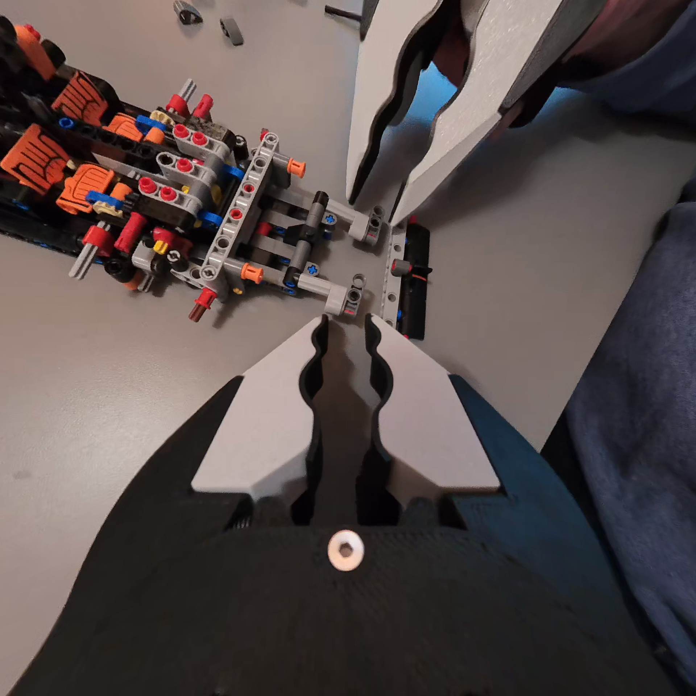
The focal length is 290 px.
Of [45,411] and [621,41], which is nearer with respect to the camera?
[45,411]

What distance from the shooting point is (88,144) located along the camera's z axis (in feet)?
0.408

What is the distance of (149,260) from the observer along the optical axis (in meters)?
0.130

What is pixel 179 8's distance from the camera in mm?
181

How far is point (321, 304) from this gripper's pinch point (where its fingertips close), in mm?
20

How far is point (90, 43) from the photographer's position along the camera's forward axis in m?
0.170

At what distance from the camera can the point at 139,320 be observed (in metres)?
0.142

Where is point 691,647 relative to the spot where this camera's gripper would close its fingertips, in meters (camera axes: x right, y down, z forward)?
(0.231, 0.217, 0.045)

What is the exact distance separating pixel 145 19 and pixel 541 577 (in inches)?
12.60

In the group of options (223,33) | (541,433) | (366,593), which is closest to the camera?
(366,593)

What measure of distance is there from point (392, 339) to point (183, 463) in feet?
0.252

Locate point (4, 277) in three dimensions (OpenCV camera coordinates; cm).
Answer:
(-15.8, -3.3, 13.4)

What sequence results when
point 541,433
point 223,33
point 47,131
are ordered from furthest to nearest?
point 223,33
point 541,433
point 47,131

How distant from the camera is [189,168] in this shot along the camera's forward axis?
0.415ft

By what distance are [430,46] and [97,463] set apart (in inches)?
9.59

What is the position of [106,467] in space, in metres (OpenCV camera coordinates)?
(-0.104, 0.051, 0.125)

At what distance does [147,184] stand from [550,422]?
238 millimetres

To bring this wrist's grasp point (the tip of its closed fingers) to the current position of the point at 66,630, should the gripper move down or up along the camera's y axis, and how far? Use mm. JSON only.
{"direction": "down", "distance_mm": 58}

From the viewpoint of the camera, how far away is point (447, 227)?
193 mm

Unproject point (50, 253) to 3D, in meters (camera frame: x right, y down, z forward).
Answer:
(-0.143, -0.046, 0.140)

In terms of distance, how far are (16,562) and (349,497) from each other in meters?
0.132

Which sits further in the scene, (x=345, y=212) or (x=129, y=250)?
(x=345, y=212)

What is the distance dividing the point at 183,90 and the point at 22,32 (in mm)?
55

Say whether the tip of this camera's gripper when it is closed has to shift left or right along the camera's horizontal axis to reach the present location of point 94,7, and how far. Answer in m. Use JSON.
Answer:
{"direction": "left", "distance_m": 0.153}

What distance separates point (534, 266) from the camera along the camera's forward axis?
200 mm

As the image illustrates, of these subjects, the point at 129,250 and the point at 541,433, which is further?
the point at 541,433

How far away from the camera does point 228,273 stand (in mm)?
133
